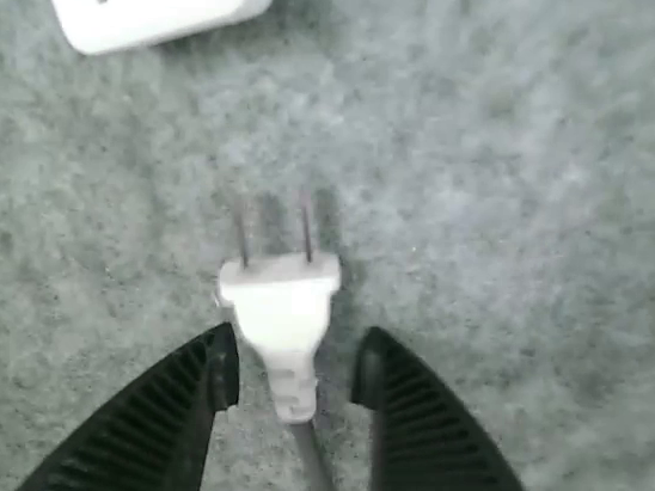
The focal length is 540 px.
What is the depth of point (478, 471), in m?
0.084
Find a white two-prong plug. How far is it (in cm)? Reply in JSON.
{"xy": [279, 308], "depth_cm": 10.9}
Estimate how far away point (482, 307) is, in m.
0.116
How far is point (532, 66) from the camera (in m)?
0.092
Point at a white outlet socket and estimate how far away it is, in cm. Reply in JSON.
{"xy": [158, 0], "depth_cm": 7.7}
